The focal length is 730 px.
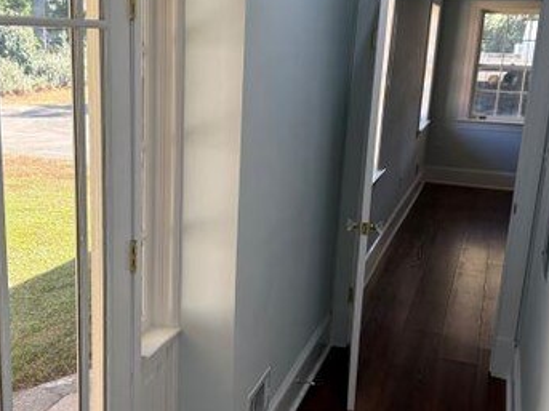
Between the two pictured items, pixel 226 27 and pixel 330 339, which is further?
pixel 330 339

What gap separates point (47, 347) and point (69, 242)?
0.29m

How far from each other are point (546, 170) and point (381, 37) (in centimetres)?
105

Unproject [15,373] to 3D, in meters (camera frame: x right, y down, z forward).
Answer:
(-0.64, 0.42, 1.75)

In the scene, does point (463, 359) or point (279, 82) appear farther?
point (463, 359)

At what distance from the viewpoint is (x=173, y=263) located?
2.55 metres

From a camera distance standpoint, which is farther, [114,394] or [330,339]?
[330,339]

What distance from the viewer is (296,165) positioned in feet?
10.4

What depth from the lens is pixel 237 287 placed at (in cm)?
257

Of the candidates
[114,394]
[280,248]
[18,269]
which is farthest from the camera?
[280,248]

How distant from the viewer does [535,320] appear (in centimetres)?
306

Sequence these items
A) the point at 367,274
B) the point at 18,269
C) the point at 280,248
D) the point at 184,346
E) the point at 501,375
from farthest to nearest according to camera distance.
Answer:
the point at 367,274, the point at 501,375, the point at 280,248, the point at 184,346, the point at 18,269

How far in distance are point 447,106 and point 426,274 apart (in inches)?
148

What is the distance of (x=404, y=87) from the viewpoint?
6537 mm

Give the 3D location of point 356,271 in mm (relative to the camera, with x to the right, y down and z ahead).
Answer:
(381, 310, 3456)

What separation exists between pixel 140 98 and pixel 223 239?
2.00 ft

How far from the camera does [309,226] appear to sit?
3.58 metres

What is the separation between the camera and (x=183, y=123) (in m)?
2.44

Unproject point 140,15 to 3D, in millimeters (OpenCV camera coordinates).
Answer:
(-388, -548, 2072)

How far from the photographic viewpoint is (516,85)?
28.4 ft

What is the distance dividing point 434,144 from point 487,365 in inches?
202

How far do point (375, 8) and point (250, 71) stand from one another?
1645 millimetres

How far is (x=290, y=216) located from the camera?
319 cm
